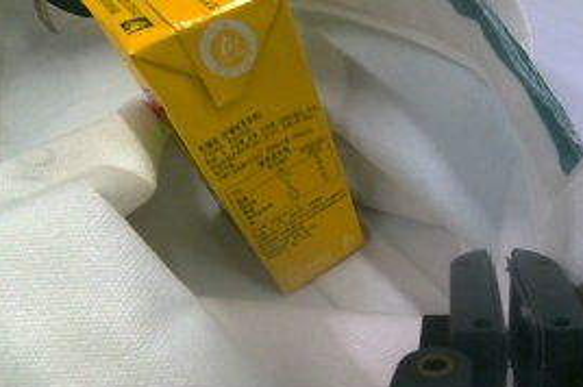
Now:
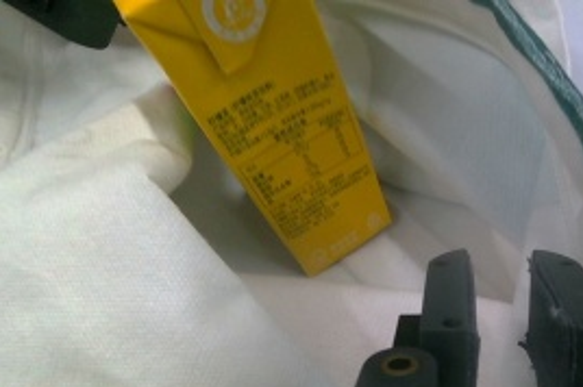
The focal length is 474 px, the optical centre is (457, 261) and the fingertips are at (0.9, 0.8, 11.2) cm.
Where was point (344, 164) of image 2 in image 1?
[323, 188]
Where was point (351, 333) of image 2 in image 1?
[321, 353]
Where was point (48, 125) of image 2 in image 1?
[12, 138]
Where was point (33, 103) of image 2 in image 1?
[1, 112]
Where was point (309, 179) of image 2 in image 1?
[290, 202]
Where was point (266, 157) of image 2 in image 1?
[250, 182]
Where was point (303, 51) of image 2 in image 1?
[289, 85]
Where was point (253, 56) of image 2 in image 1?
[243, 90]
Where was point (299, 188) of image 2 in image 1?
[279, 210]
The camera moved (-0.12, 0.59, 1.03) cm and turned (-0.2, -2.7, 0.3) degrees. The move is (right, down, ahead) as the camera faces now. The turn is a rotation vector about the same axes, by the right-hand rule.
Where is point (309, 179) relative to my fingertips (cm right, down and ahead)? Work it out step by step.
Same point in image 1: (290, 202)
Lens distortion: small
With the camera's turn undone = (290, 202) rotated by (0.2, 2.7, -0.3) degrees = (314, 202)
Disparity in y = 202 − 179 = 23 px
Pixels from centre = 202 − 261 = -59 px
Depth = (focal length × move down − pixels from centre × move ahead) / disparity = (474 × 0.59 − (-59) × 1.03) / 23 = (279.66 − (-60.77)) / 23 = 340.43 / 23 = 14.8 cm
Right of the camera = (x − centre x) × depth / focal length = (309 − 457) × 14.8 / 474 = -4.6 cm
Down from the camera = (y − centre y) × depth / focal length = (179 − 261) × 14.8 / 474 = -2.6 cm
Offset = (right, down, depth) − fingertips = (-4.6, -2.6, 14.8) − (0.9, 0.8, 11.2) = (-5.5, -3.4, 3.6) cm
Would the fingertips close on that exact spot? no
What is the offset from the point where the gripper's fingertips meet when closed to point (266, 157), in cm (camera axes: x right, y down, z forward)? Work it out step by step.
Same point in image 1: (250, 182)
Lens distortion: small
With the camera's turn undone = (250, 182) rotated by (0.2, 2.7, -0.3) degrees = (276, 183)
Disparity in y = 183 − 157 = 26 px
Pixels from centre = 183 − 261 = -78 px
Depth = (focal length × move down − pixels from centre × move ahead) / disparity = (474 × 0.59 − (-78) × 1.03) / 26 = (279.66 − (-80.34)) / 26 = 360 / 26 = 13.8 cm
Right of the camera = (x − centre x) × depth / focal length = (266 − 457) × 13.8 / 474 = -5.6 cm
Down from the camera = (y − centre y) × depth / focal length = (157 − 261) × 13.8 / 474 = -3.0 cm
Offset = (right, down, depth) − fingertips = (-5.6, -3.0, 13.8) − (0.9, 0.8, 11.2) = (-6.5, -3.8, 2.6) cm
Would the fingertips close on that exact spot? no
